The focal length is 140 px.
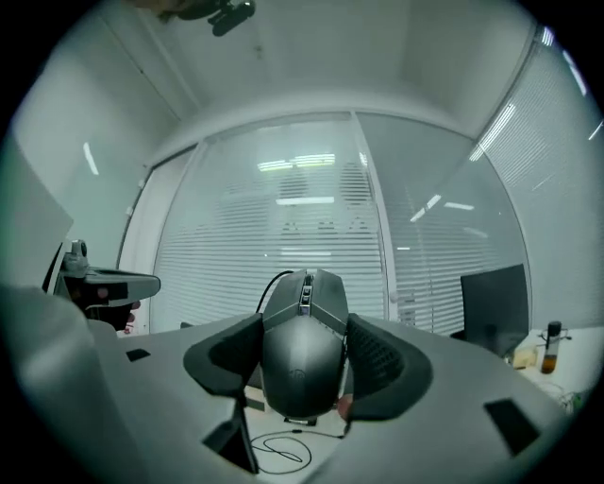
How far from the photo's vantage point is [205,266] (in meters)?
0.62

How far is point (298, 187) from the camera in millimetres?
695

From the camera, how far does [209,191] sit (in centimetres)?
77.6

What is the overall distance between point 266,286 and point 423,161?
111.8 centimetres

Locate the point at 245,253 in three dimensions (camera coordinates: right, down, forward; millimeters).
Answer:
(-262, 53, 617)

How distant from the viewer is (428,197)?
0.59m

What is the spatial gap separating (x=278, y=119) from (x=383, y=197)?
98.8 cm

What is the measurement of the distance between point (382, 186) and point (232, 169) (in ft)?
2.92

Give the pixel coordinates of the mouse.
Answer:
(303, 345)

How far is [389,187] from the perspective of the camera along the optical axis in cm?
62.8

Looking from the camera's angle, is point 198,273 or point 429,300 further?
point 198,273

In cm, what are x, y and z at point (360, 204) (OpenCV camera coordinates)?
(25.8, -17.2, 62.3)

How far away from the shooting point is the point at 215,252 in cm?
63.8

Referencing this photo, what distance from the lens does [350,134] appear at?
0.79 meters

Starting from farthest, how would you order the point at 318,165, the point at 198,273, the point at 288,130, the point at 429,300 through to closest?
the point at 288,130, the point at 318,165, the point at 198,273, the point at 429,300

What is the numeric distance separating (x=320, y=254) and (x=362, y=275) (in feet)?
0.61

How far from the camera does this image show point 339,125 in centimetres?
83.9

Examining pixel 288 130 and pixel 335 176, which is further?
pixel 288 130
